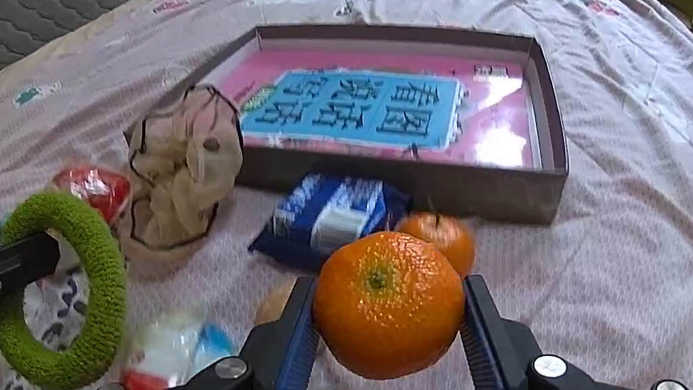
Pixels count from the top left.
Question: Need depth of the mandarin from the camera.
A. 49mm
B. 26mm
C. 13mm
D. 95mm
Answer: D

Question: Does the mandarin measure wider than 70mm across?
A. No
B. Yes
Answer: A

